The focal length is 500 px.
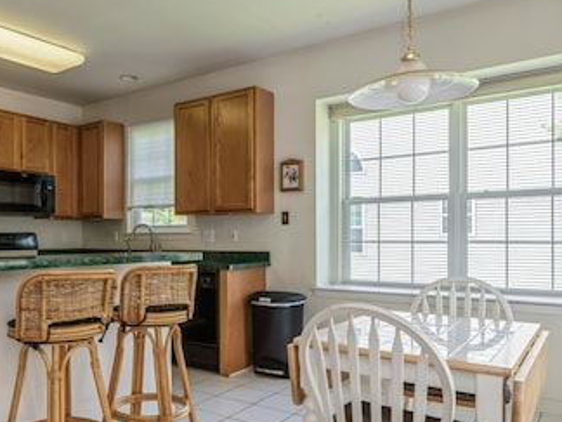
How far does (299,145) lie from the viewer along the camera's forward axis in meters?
4.36

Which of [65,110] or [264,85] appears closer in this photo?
[264,85]

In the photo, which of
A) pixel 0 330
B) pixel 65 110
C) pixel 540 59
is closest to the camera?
pixel 0 330

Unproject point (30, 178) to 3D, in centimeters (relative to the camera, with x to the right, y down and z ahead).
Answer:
(-247, -33, 460)

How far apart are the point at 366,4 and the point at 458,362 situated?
2.65 m

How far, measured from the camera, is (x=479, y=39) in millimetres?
3734

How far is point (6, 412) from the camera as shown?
205 cm

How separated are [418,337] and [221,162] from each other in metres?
3.19

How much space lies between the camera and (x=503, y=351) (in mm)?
1896

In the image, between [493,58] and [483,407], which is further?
[493,58]

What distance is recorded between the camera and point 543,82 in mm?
3743

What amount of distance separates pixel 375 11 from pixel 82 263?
2.70 m

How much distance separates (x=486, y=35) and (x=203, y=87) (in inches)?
93.2

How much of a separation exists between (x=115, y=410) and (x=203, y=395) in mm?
1164

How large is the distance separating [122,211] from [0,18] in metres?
2.48

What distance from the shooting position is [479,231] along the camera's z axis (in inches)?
154

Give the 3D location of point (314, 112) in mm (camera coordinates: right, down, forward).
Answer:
(235, -802, 4289)

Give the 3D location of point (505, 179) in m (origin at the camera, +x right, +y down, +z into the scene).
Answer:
(1.49, -0.20, 3.85)

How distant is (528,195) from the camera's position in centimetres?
377

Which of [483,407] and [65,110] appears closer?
[483,407]

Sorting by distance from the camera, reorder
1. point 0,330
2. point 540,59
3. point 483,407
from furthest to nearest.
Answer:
point 540,59 → point 0,330 → point 483,407

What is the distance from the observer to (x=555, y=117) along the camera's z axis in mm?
3748

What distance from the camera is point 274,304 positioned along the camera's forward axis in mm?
4008
